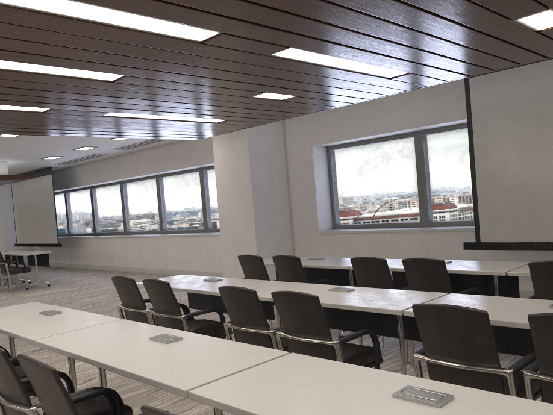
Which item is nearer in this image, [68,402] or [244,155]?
[68,402]

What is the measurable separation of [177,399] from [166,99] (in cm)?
256

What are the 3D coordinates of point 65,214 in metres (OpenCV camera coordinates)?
(-6.61, 0.23, 16.74)

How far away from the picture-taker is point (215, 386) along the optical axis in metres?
2.04

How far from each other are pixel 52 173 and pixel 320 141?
30.0ft

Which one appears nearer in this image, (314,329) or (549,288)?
(314,329)

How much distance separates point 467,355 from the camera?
2.47m

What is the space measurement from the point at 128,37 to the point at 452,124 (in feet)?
17.9

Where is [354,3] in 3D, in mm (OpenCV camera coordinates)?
(405, -1059, 2792)

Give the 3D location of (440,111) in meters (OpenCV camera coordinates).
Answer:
(2.21, -1.29, 7.22)

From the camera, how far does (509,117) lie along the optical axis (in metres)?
5.97

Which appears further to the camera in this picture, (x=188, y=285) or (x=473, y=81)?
(x=473, y=81)

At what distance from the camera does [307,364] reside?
7.30ft

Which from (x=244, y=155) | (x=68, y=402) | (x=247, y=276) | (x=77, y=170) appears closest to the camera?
(x=68, y=402)

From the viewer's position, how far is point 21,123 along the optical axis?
541 cm

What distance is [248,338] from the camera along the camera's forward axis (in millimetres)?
3598

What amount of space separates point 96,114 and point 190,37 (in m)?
2.45

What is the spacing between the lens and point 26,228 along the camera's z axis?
16318 mm

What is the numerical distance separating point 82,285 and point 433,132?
26.2 feet

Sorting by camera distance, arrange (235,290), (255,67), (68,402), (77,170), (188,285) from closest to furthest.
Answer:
(68,402), (235,290), (255,67), (188,285), (77,170)

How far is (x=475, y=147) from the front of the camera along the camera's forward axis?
6264 millimetres

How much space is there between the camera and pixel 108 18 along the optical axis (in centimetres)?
275

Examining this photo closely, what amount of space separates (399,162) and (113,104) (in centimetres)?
476
